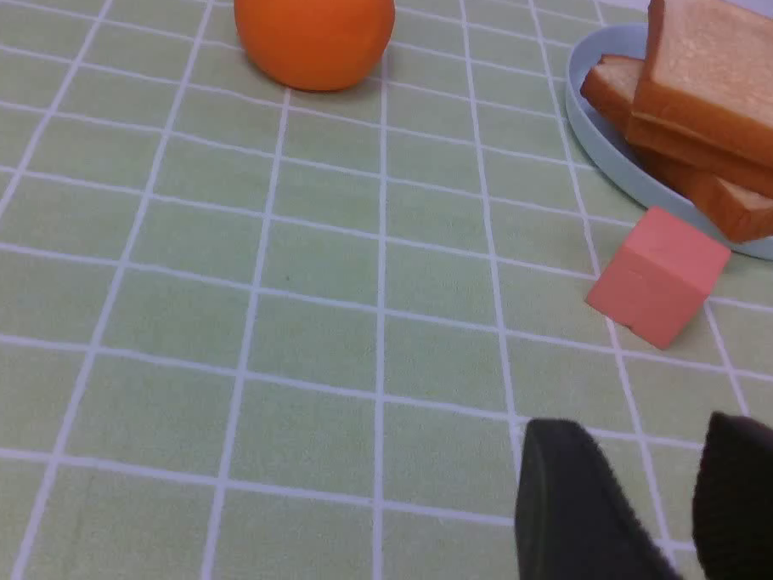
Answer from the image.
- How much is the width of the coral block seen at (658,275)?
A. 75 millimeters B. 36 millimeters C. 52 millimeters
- B. 36 millimeters
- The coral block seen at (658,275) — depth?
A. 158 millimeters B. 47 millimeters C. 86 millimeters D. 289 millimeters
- D. 289 millimeters
